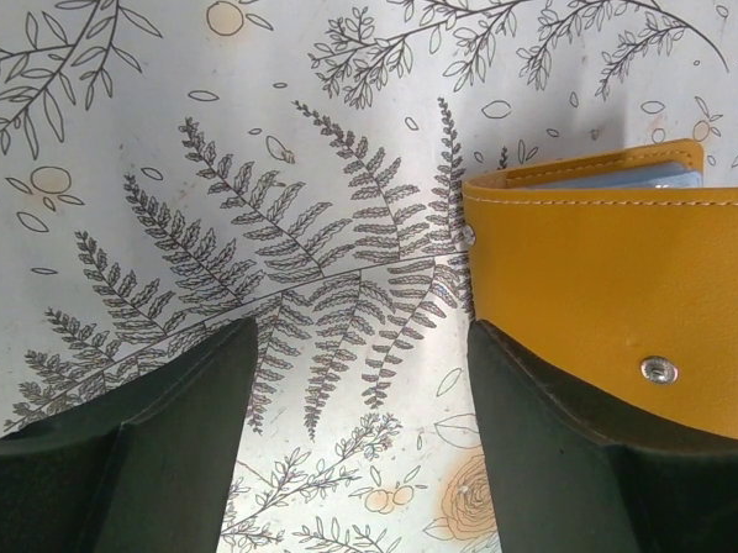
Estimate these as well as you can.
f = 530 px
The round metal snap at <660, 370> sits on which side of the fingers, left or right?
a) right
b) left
a) right
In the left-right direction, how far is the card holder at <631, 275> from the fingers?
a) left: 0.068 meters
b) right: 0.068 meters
b) right: 0.068 meters
